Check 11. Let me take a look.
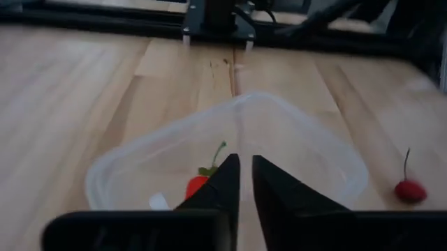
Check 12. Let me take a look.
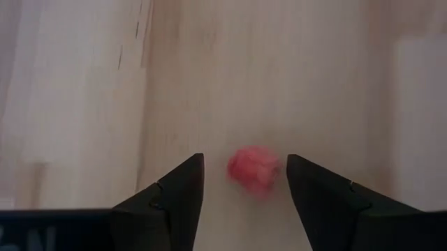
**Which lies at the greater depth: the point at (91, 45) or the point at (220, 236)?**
The point at (91, 45) sits farther back.

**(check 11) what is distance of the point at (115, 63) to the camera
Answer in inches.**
Estimated at 13.0 inches.

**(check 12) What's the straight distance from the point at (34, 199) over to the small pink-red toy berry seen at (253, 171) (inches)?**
6.0 inches

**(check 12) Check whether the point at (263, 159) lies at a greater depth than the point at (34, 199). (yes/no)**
no

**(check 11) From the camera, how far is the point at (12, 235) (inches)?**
Somewhere near 6.3 inches.

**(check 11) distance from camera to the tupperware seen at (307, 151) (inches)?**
Roughly 9.6 inches.

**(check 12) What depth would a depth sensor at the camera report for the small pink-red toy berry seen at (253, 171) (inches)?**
The small pink-red toy berry seen at (253, 171) sits about 4.8 inches away.

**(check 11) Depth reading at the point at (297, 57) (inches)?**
Somewhere near 15.5 inches.

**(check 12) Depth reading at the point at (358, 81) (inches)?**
It's roughly 4.7 inches from the lens.

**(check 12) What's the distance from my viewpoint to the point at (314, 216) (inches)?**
Estimated at 3.2 inches.

